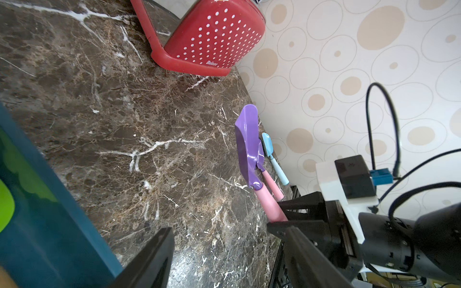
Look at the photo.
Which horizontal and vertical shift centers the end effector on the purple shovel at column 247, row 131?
About 23 millimetres right and 12 millimetres up.

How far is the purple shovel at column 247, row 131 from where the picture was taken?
Its depth is about 197 millimetres.

